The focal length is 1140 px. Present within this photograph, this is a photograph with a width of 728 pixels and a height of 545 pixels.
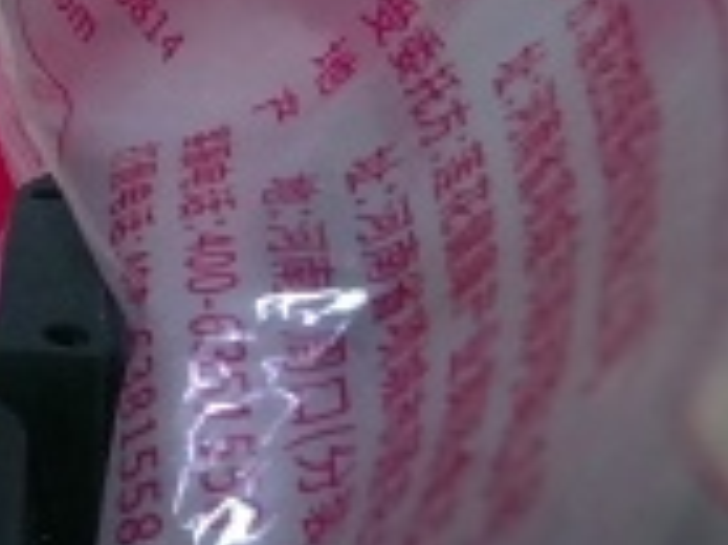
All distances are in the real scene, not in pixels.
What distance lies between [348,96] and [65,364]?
3.0 cm

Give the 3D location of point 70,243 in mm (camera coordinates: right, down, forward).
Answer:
(-25, -2, 95)

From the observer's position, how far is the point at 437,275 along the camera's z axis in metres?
0.08

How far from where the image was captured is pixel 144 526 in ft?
0.27

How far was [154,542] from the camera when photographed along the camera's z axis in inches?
3.16

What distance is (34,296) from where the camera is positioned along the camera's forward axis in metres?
0.09

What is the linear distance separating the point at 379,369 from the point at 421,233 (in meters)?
0.01

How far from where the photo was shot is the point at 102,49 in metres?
0.10

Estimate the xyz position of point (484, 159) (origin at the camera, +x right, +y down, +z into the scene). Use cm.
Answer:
(0.8, -0.8, 8.1)

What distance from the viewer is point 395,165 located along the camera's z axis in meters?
0.09

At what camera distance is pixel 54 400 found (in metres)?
0.08

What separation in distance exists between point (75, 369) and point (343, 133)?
0.03 m

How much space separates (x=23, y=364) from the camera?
0.08 meters

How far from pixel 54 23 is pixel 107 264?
2.9 cm

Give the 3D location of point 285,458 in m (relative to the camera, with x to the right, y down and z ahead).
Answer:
(-0.006, 0.013, 0.082)

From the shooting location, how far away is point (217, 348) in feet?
0.28
